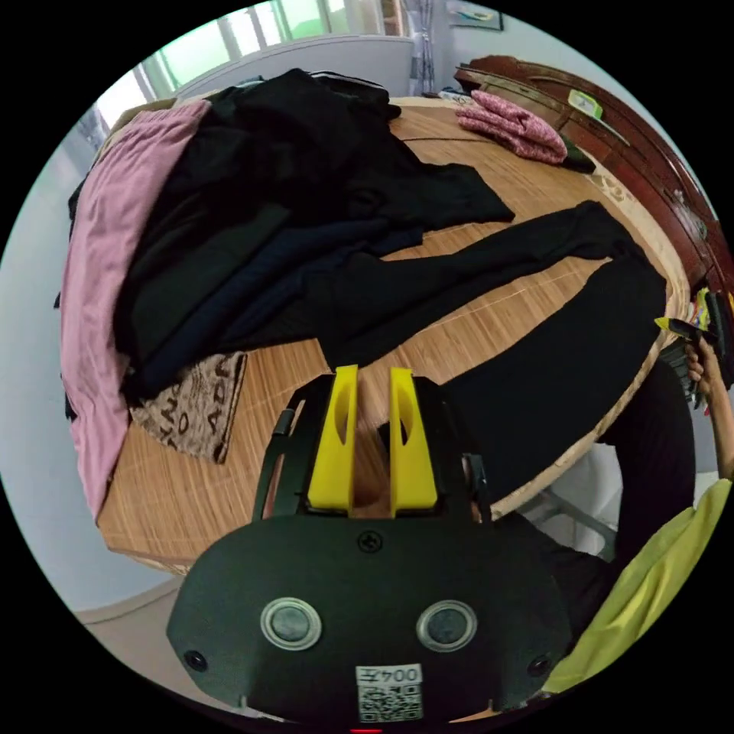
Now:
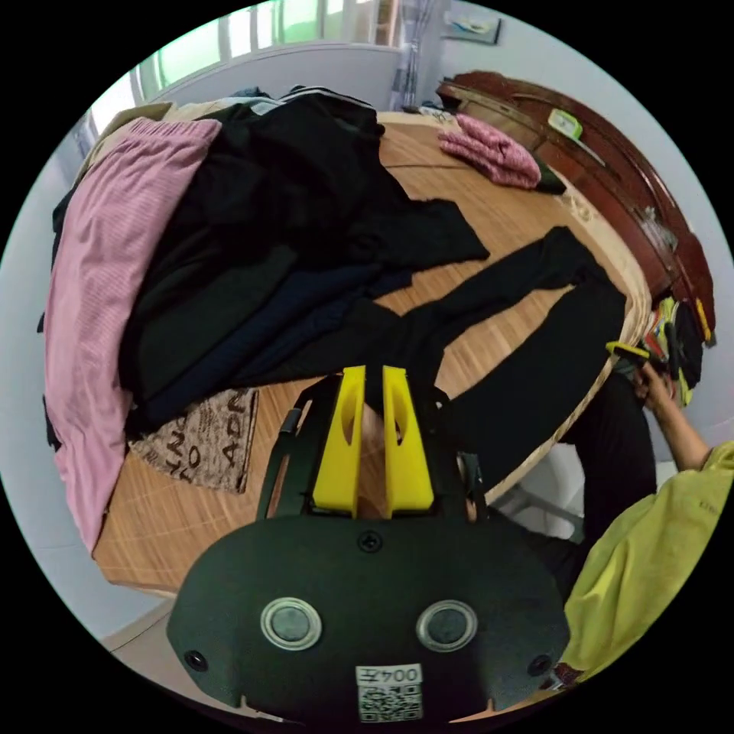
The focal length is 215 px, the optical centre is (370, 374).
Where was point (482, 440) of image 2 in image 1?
[506, 425]
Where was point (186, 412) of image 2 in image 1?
[181, 378]
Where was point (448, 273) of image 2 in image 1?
[466, 231]
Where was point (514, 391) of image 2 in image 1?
[549, 366]
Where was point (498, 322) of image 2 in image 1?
[528, 285]
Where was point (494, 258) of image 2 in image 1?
[519, 219]
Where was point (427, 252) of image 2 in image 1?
[440, 211]
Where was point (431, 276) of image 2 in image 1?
[446, 234]
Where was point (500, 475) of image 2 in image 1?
[527, 475]
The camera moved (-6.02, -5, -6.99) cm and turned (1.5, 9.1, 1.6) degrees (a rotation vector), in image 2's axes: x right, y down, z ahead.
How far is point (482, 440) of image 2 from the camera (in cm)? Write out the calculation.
In image 1: (506, 425)
Lens distortion: too large to triangulate
Depth by eye: about 37.8 cm
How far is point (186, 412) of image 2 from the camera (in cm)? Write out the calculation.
In image 1: (181, 378)
Lens distortion: too large to triangulate
Depth by eye: about 35.3 cm
